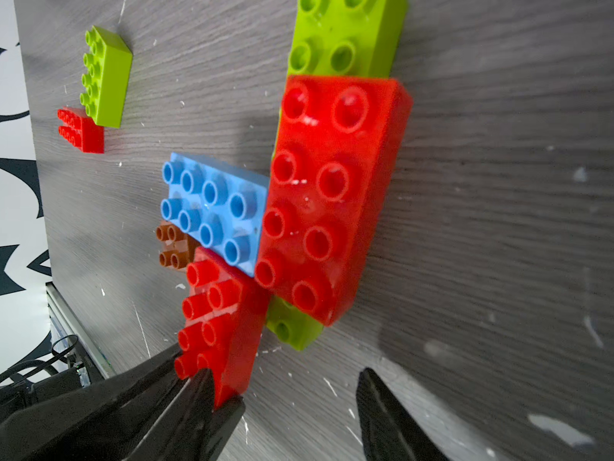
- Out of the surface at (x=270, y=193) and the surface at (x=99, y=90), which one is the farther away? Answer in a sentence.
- For the surface at (x=270, y=193) versus the surface at (x=99, y=90), the deeper object is the surface at (x=99, y=90).
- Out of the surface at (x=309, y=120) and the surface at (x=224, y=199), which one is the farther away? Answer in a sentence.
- For the surface at (x=309, y=120) versus the surface at (x=224, y=199), the deeper object is the surface at (x=224, y=199).
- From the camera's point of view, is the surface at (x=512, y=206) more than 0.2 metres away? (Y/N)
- N
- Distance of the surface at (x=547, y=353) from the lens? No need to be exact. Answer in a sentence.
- The surface at (x=547, y=353) sits 0.08 metres from the camera.
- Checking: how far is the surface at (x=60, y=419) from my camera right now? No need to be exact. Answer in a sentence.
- Measured from the camera, the surface at (x=60, y=419) is 0.10 metres away.
